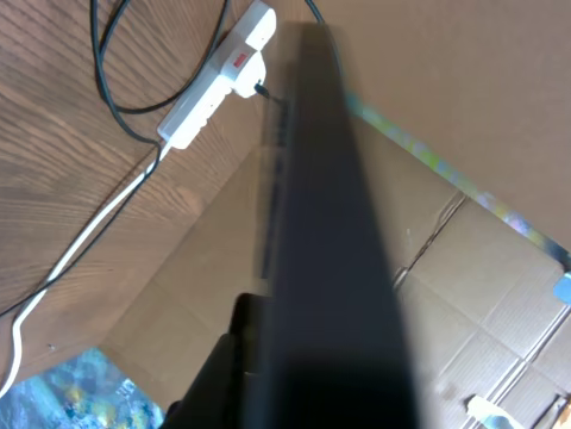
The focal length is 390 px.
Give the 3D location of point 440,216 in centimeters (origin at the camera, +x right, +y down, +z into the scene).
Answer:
(34.4, 0.4, 89.7)

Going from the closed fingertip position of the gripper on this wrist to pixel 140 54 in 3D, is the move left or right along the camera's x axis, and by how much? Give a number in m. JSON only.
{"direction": "left", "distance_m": 0.125}

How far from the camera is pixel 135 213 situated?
22.45 inches

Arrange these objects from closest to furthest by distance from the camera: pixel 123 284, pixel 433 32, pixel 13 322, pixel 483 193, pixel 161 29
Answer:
pixel 161 29
pixel 13 322
pixel 433 32
pixel 123 284
pixel 483 193

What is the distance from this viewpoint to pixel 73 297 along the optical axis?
1.876ft

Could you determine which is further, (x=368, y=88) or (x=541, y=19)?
(x=368, y=88)

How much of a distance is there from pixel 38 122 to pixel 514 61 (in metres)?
0.534

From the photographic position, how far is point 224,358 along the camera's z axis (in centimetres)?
7.9

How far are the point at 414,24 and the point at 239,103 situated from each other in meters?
0.283

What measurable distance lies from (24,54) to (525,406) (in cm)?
104.8

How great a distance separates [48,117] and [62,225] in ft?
0.536

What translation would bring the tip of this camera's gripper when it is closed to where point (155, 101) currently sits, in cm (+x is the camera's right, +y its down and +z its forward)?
(-13.6, -16.0, 32.7)

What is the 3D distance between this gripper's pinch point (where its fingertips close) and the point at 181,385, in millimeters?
891

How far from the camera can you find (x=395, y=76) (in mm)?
687

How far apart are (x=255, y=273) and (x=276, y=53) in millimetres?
477

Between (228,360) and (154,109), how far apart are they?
40.3 cm

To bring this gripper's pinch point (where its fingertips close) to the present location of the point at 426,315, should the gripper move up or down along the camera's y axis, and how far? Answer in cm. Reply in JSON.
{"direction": "down", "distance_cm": 18.7}

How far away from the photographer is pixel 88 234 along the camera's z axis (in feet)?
1.562

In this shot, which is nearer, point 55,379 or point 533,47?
point 533,47

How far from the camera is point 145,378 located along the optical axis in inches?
34.62

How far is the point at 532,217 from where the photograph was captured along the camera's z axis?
0.793 metres

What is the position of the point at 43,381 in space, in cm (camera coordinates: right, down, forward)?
(-59.4, 41.1, 89.1)

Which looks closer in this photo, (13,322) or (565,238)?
(13,322)

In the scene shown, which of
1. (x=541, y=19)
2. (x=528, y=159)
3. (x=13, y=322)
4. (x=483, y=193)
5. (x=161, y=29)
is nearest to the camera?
(x=161, y=29)

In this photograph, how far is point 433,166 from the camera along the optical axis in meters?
0.898

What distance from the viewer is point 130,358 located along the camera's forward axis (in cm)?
88.5

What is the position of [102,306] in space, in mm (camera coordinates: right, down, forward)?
(-357, 181, 725)
